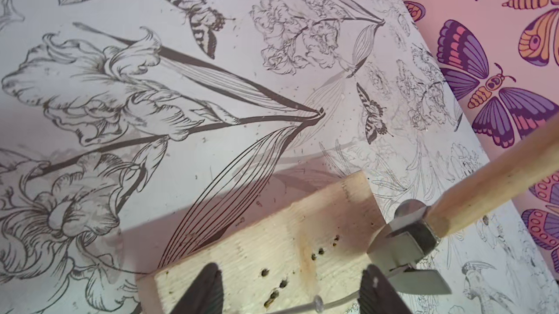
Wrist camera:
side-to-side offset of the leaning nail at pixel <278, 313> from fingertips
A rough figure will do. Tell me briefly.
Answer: Should be 1 cm to the left.
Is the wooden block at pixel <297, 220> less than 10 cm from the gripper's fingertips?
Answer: no
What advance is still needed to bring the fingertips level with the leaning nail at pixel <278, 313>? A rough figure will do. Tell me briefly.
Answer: Looks like 5 cm.
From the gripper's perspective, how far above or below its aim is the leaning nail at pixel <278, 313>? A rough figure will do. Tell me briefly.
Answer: About 10 cm down.
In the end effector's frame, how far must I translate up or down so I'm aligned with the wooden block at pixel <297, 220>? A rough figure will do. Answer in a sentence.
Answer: It's 8 cm down in the gripper's frame.
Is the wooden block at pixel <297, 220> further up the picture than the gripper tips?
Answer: Yes.
